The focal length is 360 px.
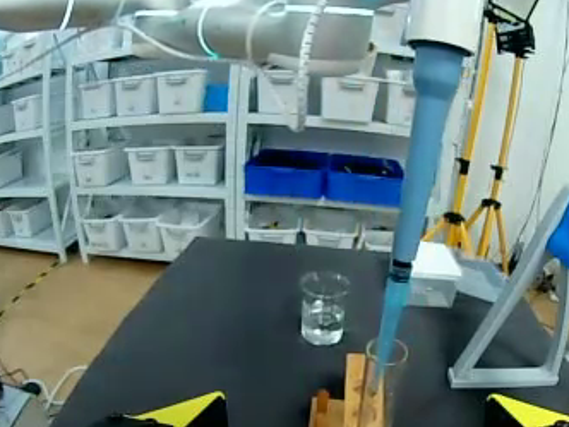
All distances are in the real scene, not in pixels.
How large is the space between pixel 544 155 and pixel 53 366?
3.216 meters

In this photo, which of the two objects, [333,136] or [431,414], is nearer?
[431,414]

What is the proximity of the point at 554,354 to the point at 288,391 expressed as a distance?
0.348m

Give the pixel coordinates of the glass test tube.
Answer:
[372, 412]

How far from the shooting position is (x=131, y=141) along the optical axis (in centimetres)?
245.4

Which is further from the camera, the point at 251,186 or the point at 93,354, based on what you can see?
the point at 251,186

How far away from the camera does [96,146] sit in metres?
2.515

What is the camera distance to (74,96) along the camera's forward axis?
7.170 ft

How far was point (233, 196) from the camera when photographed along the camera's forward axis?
2.008m

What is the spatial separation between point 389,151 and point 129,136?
6.060 feet

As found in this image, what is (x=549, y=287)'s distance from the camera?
6.698 ft

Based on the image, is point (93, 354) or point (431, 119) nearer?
point (431, 119)

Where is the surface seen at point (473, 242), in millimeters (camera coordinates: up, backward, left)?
(-173, -2238, -1291)

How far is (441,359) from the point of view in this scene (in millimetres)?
426

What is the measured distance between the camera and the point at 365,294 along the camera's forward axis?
0.592 meters

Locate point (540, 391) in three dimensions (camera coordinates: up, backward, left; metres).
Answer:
(-0.225, -0.339, -0.327)

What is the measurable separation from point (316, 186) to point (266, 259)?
117.4 centimetres

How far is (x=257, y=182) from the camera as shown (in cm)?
187.7
